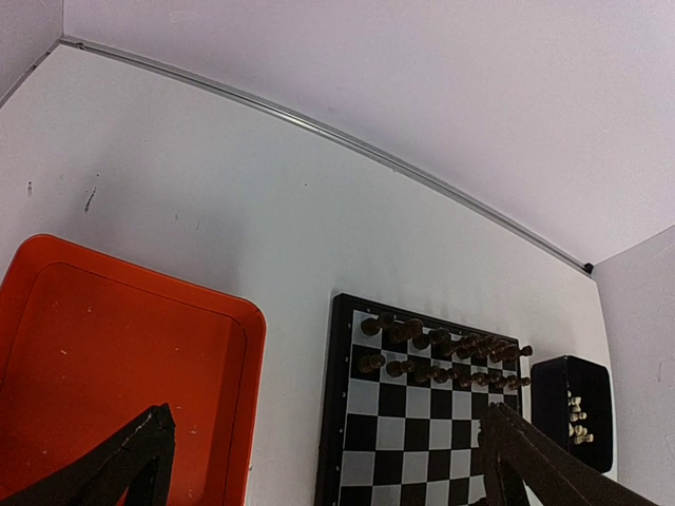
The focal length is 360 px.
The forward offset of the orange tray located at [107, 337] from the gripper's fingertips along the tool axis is 11.6 cm.
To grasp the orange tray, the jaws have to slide left.
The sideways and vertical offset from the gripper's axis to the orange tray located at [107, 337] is 16.7 cm left and 7.4 cm down.
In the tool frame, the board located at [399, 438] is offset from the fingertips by 6.6 cm right, 19.6 cm down and 12.7 cm forward.
